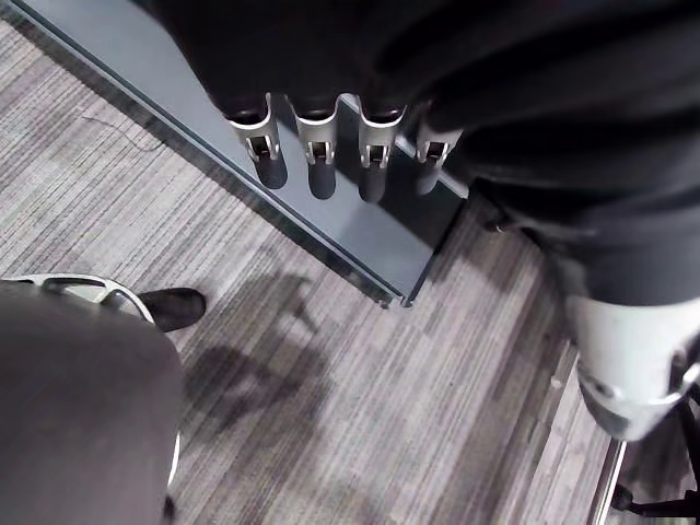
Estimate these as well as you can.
At what distance from the camera does point (209, 246) appear? Answer: 0.574 m.
At what distance from the camera does point (557, 494) appear? Answer: 0.794 m.
At what distance from the camera does point (183, 119) appear? Answer: 0.452 m.
